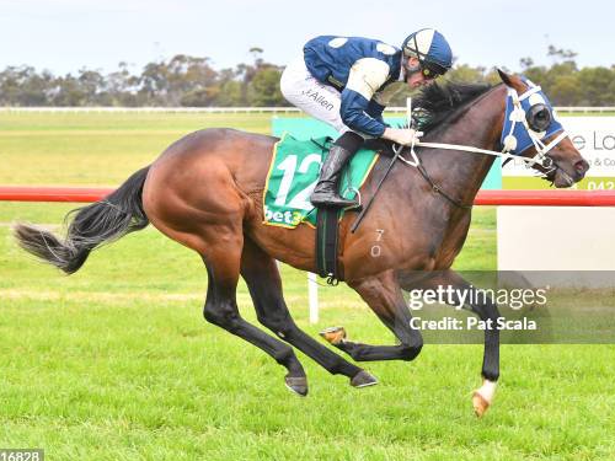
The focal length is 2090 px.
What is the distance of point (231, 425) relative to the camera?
30.5 ft

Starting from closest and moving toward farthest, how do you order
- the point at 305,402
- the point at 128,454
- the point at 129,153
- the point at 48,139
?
the point at 128,454 → the point at 305,402 → the point at 129,153 → the point at 48,139

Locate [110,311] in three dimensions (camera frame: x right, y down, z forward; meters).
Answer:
(-1.44, 0.59, 15.28)

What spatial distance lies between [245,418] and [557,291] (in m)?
3.40

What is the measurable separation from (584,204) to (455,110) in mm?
2500

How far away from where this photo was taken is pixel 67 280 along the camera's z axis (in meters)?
21.5

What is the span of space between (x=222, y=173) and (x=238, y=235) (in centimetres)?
31

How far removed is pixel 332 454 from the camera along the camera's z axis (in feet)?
27.2

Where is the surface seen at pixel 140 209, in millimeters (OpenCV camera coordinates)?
(-862, -108, 10821)

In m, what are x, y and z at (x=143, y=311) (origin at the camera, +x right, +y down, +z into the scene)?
(-1.20, 0.59, 15.27)

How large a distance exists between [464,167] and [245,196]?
1.10 meters

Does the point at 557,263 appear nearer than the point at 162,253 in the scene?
Yes

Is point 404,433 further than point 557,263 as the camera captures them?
No

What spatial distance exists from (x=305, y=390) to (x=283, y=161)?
1.10 meters

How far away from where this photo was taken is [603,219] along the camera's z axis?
559 inches

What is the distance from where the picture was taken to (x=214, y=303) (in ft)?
34.0

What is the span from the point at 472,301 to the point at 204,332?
4384 millimetres

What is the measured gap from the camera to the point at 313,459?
26.8ft

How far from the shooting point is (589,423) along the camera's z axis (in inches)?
364

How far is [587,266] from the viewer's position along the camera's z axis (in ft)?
45.8

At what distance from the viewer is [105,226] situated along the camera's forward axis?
10878 millimetres

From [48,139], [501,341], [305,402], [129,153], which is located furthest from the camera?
[48,139]
